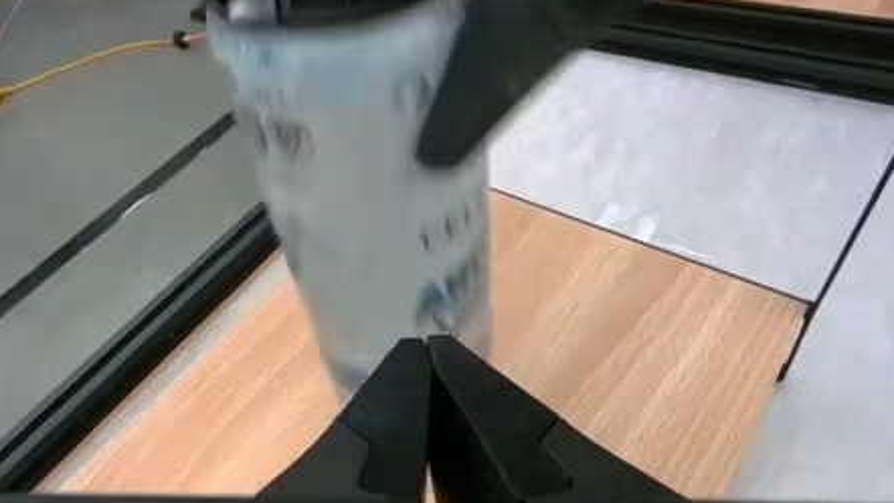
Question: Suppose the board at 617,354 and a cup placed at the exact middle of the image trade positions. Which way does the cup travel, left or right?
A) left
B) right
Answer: B) right

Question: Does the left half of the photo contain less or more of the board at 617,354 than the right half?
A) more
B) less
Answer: B) less

